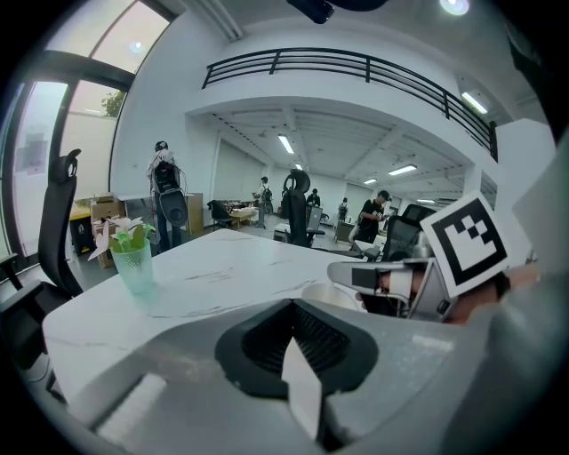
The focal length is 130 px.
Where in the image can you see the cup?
[332,294]

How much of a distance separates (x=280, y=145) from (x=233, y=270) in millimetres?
4458

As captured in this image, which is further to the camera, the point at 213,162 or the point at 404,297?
the point at 213,162

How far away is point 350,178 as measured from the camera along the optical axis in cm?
463.3

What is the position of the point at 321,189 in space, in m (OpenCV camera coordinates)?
(1.302, -1.561, 4.934)

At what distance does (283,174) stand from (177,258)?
5191mm

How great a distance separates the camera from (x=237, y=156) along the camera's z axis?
3838mm

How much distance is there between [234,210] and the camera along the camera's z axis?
155.21 inches

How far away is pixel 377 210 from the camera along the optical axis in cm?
202.9

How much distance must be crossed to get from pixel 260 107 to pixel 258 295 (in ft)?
9.898

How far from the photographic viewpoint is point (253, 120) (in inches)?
97.88

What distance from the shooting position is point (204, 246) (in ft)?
1.451

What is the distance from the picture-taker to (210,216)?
3.327m

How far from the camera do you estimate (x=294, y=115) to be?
2061 mm

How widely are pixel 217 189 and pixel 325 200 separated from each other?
3709 mm

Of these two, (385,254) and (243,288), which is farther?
(385,254)

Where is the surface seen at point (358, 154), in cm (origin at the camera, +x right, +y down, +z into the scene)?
(191.6, -205.4, 307.9)

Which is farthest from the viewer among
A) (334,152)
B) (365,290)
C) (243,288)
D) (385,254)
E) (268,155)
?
(268,155)
